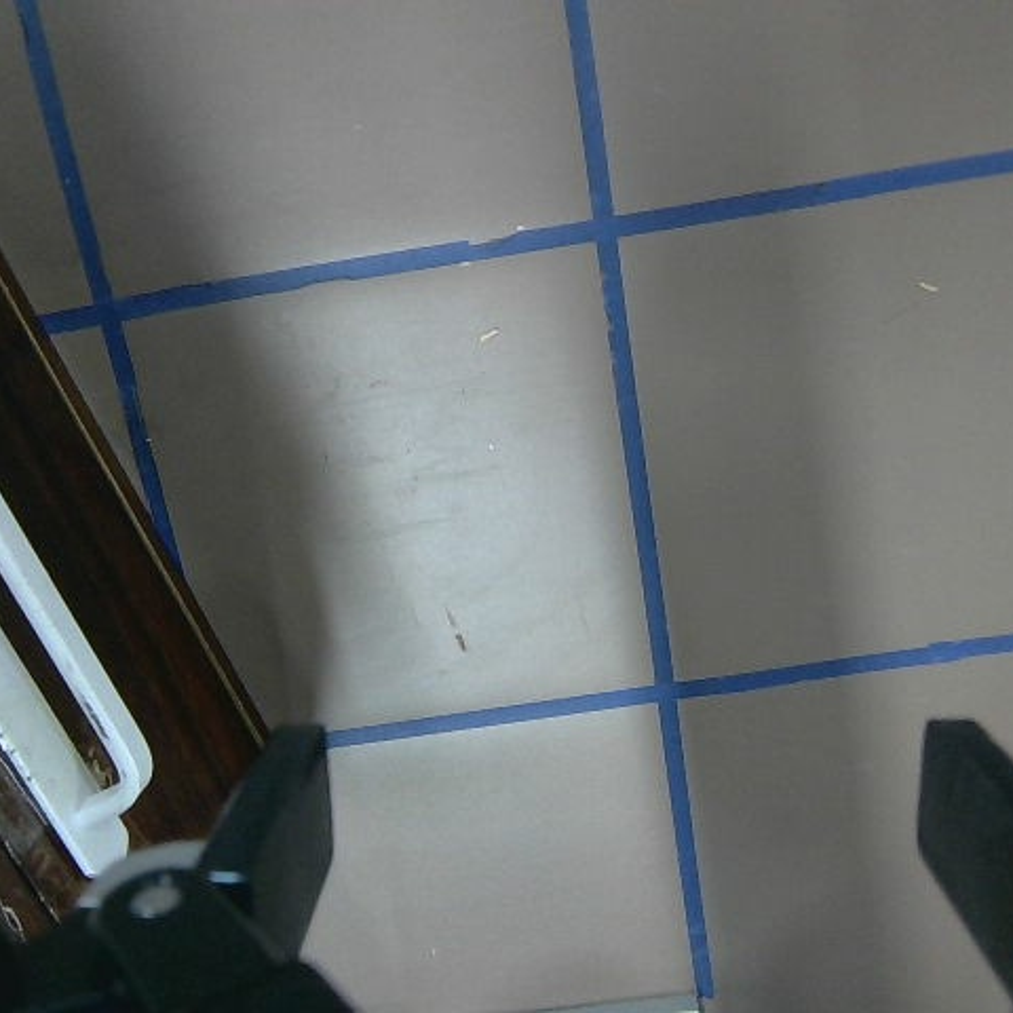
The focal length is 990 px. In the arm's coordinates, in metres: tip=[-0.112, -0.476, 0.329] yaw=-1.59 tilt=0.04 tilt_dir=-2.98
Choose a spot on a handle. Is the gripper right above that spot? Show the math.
Handle: pixel (83, 813)
Spot straight below the gripper: (587, 420)
Offset right in the picture ≈ -0.181 m
Offset up in the picture ≈ -0.109 m
Picture right, in the arm's axes = (cos(yaw), sin(yaw)) = (cos(-1.59), sin(-1.59)) = (-0.019, -1.000)
Picture up, in the arm's axes = (-sin(yaw), cos(yaw)) = (1.000, -0.019)
Move = offset right × picture right + offset up × picture up = -0.181 × (-0.019, -1.000) + (-0.109) × (1.000, -0.019) = (-0.106, 0.183) m
Goal = tip + move = (-0.112, -0.476) + (-0.106, 0.183) = (-0.218, -0.293) m
Length of the move = √((-0.106)² + 0.183²) = 0.211 m
Lined up (within 0.02 m)? 0.211 ≥ 0.02, so no
